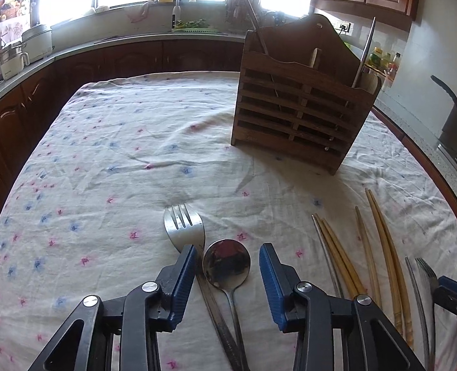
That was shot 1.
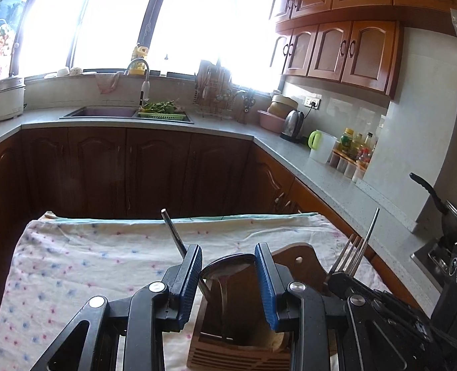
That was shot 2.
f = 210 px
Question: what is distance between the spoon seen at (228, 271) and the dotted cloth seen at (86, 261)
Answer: 11.5 inches

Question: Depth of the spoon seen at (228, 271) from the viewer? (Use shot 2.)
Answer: 4.6 inches

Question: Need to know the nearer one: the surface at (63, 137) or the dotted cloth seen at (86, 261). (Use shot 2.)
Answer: the dotted cloth seen at (86, 261)

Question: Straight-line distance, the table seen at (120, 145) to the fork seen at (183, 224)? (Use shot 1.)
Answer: 5.7 inches

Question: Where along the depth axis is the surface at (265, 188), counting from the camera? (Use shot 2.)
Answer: 40.7 inches

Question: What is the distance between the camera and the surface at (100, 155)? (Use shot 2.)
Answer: 37.6 inches

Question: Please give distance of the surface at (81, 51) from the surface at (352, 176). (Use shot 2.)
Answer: 85.1 inches

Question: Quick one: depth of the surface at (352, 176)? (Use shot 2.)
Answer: 35.2 inches

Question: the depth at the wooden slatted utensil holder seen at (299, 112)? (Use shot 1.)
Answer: 7.9 inches

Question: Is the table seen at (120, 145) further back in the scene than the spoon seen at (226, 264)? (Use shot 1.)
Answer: yes

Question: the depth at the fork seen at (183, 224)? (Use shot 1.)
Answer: 5.9 inches

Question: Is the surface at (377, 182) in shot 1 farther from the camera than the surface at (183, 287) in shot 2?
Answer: yes

